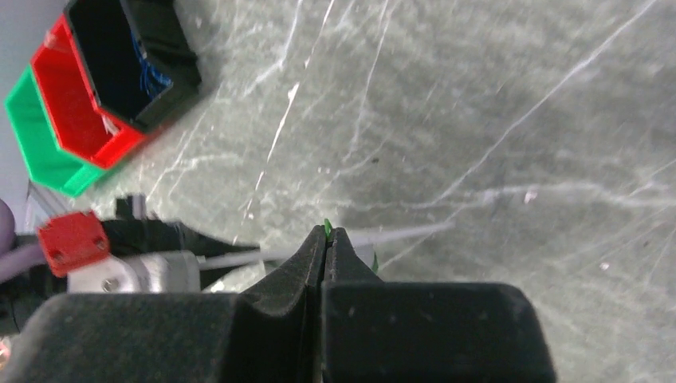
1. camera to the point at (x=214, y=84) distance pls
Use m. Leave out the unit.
0.45
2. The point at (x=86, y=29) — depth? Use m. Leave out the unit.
0.45
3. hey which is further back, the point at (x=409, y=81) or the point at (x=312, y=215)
point at (x=312, y=215)
